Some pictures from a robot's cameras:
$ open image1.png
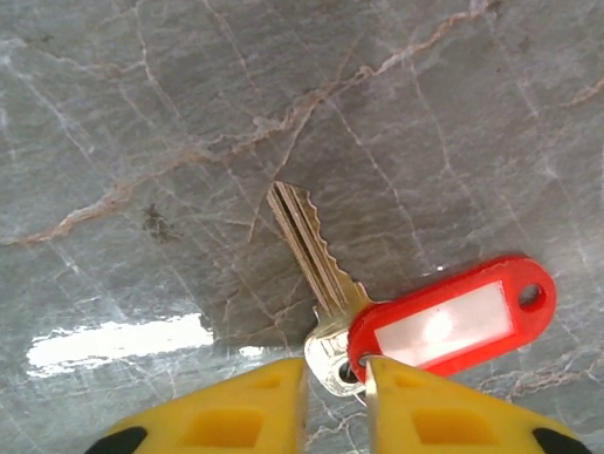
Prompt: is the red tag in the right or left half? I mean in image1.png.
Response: Right.

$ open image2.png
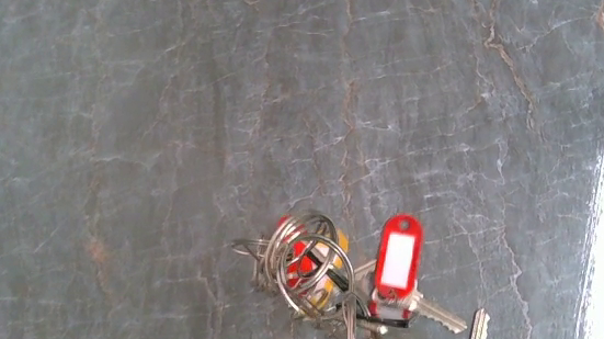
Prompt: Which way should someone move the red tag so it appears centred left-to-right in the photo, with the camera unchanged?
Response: Left.

